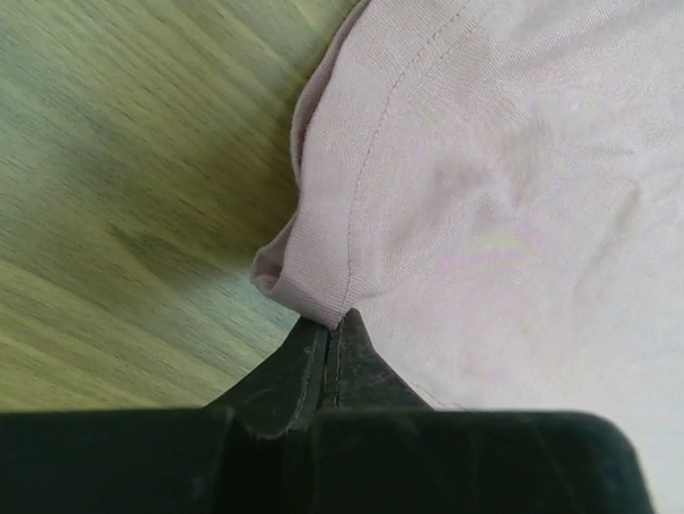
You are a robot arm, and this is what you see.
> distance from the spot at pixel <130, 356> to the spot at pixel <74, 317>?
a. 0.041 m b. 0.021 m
b.
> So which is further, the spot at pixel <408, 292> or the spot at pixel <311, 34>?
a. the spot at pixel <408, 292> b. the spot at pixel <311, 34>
a.
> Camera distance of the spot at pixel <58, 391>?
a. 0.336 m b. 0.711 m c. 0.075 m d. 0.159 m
d.
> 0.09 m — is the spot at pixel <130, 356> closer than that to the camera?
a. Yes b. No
b.
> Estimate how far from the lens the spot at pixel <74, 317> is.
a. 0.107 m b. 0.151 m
b.
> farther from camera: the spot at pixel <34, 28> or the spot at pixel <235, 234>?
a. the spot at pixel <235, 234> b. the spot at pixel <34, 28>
a.
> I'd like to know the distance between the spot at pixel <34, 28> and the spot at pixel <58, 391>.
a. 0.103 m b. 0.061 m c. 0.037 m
a.
